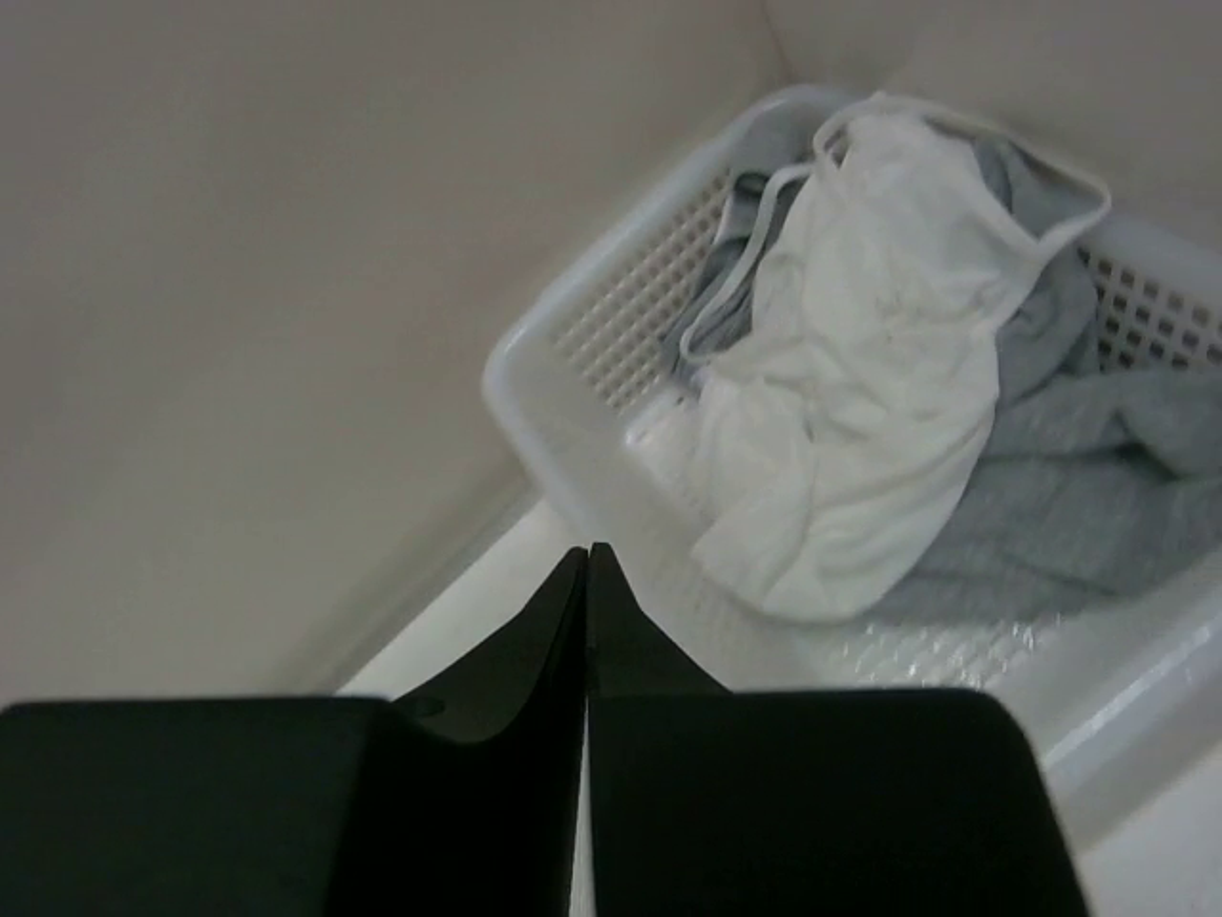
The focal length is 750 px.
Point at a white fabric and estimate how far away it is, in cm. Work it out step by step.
Position in the image: (846, 415)
Edge pixels: (754, 305), (989, 425)
Size in the image = √((989 - 754)² + (425 - 305)²) = 264 px
True size ≈ 14.1 cm
Distance from the camera = focal length × true size / size in the image = 750 × 14.1 / 264 = 40.1 cm
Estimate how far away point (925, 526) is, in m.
0.357
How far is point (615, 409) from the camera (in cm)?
47.9
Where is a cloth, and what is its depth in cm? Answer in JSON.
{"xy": [1093, 497], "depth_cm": 32.6}
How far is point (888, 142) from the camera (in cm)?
38.0
